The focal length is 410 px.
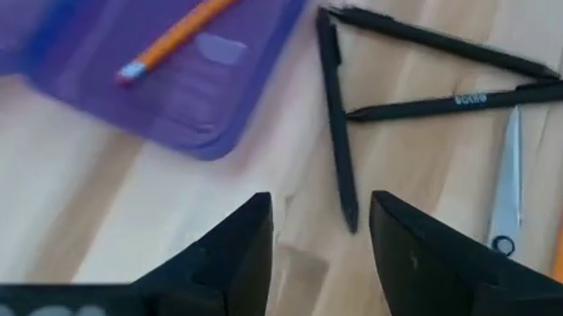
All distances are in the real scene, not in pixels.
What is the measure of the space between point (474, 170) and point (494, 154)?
0.051 feet

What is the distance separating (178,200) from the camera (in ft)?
0.789

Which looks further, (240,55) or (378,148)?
(240,55)

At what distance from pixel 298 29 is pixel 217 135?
9.0 cm

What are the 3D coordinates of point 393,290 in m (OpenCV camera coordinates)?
(0.025, 0.030, 0.091)

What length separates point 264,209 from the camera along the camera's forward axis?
0.095 metres

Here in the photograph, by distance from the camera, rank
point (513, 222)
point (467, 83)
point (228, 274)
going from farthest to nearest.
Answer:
point (467, 83) > point (513, 222) > point (228, 274)

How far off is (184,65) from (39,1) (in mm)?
124

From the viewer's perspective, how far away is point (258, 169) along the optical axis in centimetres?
24.1

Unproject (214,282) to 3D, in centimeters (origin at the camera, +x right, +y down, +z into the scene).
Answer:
(-1.0, 1.9, 6.2)

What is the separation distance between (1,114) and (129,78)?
0.092 meters

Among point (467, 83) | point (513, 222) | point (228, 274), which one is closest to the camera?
point (228, 274)

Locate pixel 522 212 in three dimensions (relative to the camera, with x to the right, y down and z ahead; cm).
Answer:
(13.2, 3.0, 21.9)

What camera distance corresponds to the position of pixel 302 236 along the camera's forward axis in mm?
228

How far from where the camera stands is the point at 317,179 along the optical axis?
0.774ft

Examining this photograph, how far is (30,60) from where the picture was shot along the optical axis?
245mm

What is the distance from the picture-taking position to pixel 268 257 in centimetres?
9.6

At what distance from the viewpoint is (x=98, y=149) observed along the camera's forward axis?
25.5 cm

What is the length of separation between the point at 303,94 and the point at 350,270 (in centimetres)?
10.8

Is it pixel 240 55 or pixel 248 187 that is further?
pixel 240 55

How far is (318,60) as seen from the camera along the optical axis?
25.7 centimetres

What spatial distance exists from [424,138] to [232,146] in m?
0.113

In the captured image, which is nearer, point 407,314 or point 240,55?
point 407,314
